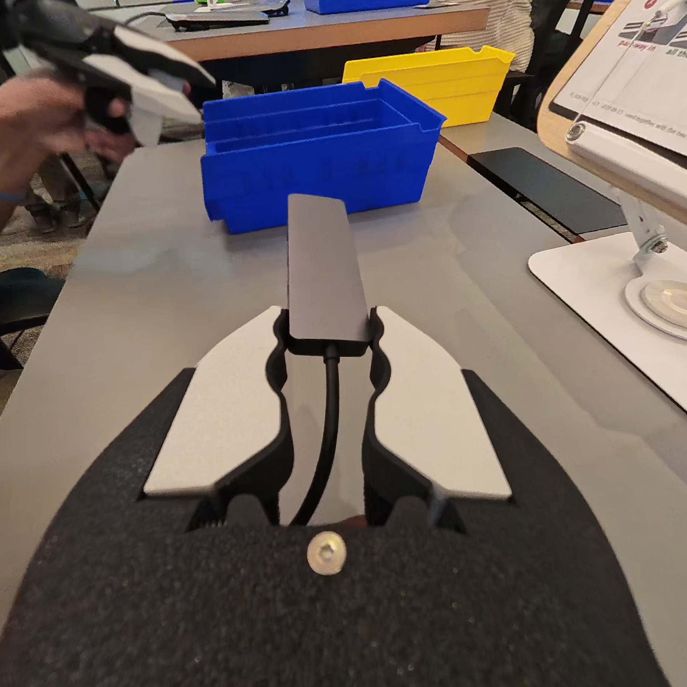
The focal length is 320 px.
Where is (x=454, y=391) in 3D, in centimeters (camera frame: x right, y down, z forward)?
(2.9, 1.3, 8.7)

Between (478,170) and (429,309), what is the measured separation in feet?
1.174

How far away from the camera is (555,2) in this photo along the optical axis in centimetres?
104.5

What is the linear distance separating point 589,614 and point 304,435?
200mm

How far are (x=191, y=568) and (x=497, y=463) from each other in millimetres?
60

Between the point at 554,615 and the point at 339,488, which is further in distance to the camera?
the point at 339,488

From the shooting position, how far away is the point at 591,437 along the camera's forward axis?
232mm

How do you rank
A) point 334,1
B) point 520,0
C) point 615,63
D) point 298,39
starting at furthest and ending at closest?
1. point 520,0
2. point 334,1
3. point 298,39
4. point 615,63

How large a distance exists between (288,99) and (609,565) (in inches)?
23.48

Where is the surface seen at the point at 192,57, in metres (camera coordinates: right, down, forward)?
(-0.282, -0.533, 0.562)

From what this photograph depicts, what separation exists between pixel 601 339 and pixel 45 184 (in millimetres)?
2639

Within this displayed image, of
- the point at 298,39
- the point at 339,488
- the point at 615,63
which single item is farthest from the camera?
the point at 298,39

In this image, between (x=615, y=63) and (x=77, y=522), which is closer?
(x=77, y=522)

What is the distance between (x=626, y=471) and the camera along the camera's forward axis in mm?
217

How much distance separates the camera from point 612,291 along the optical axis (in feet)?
1.045

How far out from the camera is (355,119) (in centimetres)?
51.2

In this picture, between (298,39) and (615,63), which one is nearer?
(615,63)

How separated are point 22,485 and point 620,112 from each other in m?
0.501

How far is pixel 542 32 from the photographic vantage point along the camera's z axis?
108.7 cm

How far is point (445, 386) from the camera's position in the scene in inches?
3.46

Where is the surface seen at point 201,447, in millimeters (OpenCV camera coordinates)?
(-31, 23, 69)

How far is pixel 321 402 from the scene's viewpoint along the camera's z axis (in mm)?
252

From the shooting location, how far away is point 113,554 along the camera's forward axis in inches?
2.03
